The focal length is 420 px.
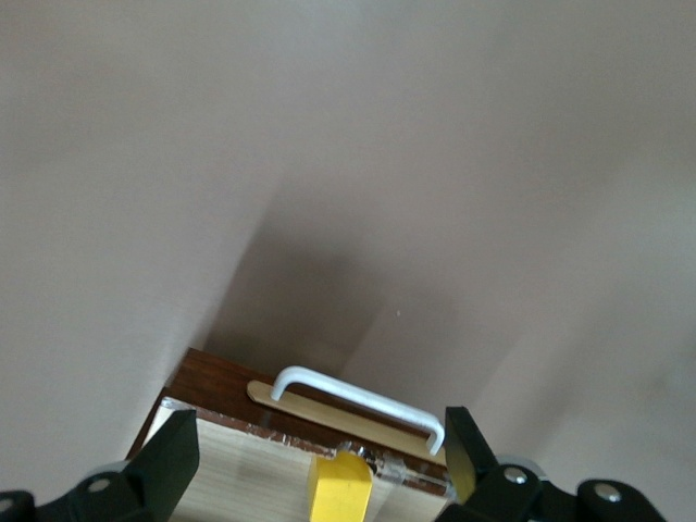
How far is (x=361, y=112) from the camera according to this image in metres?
0.426

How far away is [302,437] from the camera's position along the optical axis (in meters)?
0.329

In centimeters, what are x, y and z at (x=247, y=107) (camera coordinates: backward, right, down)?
(-41.2, -10.1, -15.3)

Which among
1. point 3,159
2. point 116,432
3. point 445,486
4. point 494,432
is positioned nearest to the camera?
point 445,486

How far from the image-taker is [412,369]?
20.90 inches

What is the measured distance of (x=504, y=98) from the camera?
439 mm

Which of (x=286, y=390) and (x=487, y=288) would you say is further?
(x=487, y=288)

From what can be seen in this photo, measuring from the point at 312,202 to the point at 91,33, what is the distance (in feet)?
0.824

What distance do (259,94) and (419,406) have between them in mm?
420

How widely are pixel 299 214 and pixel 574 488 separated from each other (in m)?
0.587

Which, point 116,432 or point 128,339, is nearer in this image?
point 128,339

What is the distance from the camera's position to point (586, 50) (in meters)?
0.433

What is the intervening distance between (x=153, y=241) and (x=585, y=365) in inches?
22.15

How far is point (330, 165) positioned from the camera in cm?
44.0

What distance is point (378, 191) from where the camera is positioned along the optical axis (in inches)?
17.91

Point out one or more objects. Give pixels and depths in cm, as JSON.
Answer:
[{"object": "handle", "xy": [359, 397], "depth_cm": 36.1}, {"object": "block", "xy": [343, 489], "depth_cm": 36.5}]

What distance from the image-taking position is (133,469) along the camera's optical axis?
114 millimetres

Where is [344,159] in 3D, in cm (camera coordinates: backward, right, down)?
(-43.9, -0.7, -10.8)
